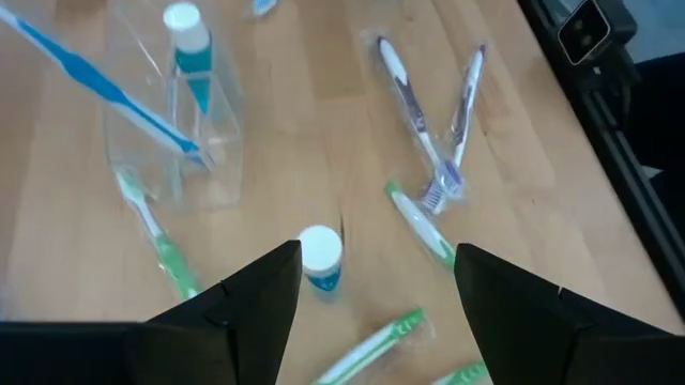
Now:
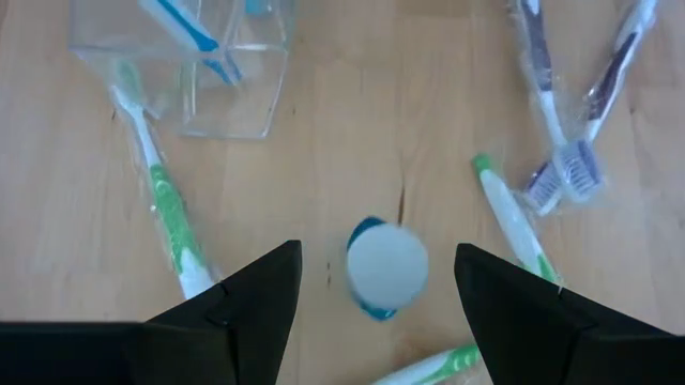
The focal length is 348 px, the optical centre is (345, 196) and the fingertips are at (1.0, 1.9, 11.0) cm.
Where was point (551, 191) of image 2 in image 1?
[438, 196]
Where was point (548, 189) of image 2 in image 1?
[436, 195]
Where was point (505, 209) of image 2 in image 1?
[411, 214]
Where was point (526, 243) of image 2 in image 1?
[430, 234]
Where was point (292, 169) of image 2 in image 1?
[259, 219]
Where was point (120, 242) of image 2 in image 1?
[139, 295]
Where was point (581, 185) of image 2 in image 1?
[452, 188]
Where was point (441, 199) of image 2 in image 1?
[368, 217]
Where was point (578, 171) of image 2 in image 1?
[448, 179]
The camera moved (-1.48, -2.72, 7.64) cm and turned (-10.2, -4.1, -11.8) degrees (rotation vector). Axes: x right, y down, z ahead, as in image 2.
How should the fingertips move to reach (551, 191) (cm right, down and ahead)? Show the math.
In image 1: (438, 196)
Lens distortion: small
Without the rotation = (438, 196) rotated by (10.2, 4.1, 11.8) degrees = (471, 156)
Disparity in x = 471 − 551 = -80 px
Pixels from centre = 471 − 345 = 126 px
Depth = (focal length × move right − pixels from centre × move ahead) / disparity = (348 × (-1.48) − 126 × 7.64) / (-80) = (-515.04 − 962.64) / (-80) = -1477.68 / (-80) = 18.5 cm
Right of the camera ≈ 11.1 cm
Down from the camera ≈ -0.2 cm
From the fingertips = (right, down, depth) − fingertips = (11.1, -0.2, 18.5) − (1.0, 1.9, 11.0) = (10.1, -2.1, 7.5) cm
Between the fingers? no
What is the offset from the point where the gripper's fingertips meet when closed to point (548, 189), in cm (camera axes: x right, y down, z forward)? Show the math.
In image 1: (436, 195)
Lens distortion: small
Without the rotation = (436, 195) rotated by (10.2, 4.1, 11.8) degrees = (469, 154)
Disparity in x = 469 − 548 = -79 px
Pixels from centre = 469 − 345 = 124 px
Depth = (focal length × move right − pixels from centre × move ahead) / disparity = (348 × (-1.48) − 124 × 7.64) / (-79) = (-515.04 − 947.36) / (-79) = -1462.4 / (-79) = 18.5 cm
Right of the camera = (x − centre x) × depth / focal length = (548 − 345) × 18.5 / 348 = 10.8 cm
Down from the camera = (y − centre y) × depth / focal length = (189 − 196) × 18.5 / 348 = -0.4 cm
From the fingertips = (right, down, depth) − fingertips = (10.8, -0.4, 18.5) − (1.0, 1.9, 11.0) = (9.8, -2.3, 7.5) cm
Between the fingers? no
